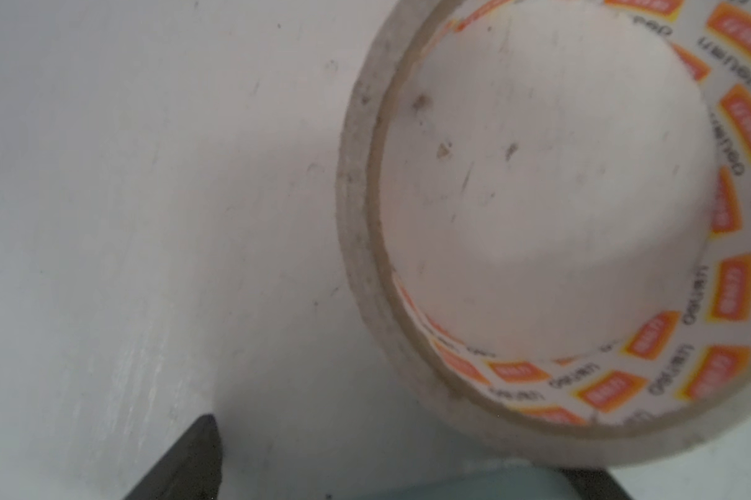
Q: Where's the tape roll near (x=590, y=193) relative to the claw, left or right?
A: Looks like right.
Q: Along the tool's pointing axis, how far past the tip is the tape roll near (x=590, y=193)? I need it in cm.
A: Something like 2.2 centimeters.
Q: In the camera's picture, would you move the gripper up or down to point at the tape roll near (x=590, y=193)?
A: Head up to aim at the tape roll near (x=590, y=193).
